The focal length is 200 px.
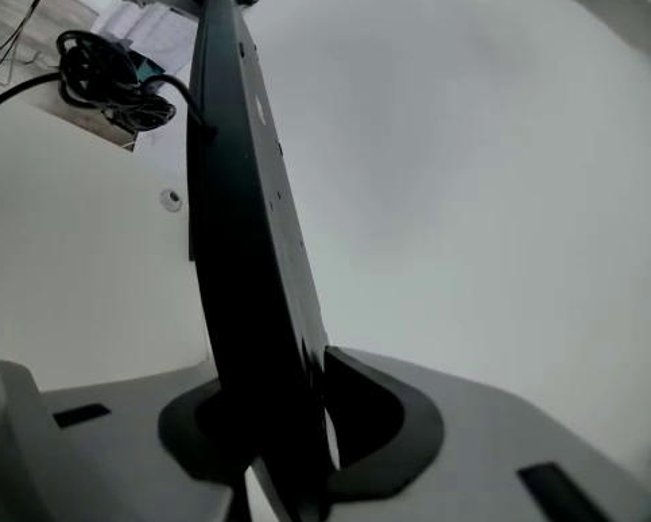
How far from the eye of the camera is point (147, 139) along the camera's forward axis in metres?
0.729

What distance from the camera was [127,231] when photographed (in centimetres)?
30.6

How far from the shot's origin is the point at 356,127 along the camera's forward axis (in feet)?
1.288

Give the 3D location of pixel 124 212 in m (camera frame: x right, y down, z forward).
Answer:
(-0.420, -0.098, 0.303)

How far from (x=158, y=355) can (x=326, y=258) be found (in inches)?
15.94

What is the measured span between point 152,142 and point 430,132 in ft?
3.817

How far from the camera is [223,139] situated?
0.068 meters

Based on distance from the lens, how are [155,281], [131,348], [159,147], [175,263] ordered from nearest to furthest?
[131,348], [155,281], [175,263], [159,147]

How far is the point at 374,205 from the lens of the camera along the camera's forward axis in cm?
36.9

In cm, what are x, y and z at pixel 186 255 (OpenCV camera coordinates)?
(-35.7, -1.1, 45.4)

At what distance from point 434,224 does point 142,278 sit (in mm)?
579

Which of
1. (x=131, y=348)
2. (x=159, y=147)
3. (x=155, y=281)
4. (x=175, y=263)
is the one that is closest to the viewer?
(x=131, y=348)

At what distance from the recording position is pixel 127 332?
0.271m

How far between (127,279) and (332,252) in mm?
413

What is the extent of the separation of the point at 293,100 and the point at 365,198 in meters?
0.360

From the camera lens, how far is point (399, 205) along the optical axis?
355mm

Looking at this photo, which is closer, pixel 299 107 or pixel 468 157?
pixel 468 157

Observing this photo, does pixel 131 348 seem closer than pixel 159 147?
Yes

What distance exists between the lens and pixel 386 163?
36.8cm

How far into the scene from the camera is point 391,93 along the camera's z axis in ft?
1.230

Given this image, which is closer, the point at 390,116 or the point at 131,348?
the point at 131,348

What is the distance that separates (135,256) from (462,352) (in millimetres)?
645

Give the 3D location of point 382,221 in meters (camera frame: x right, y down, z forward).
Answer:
(0.104, -0.070, 0.363)
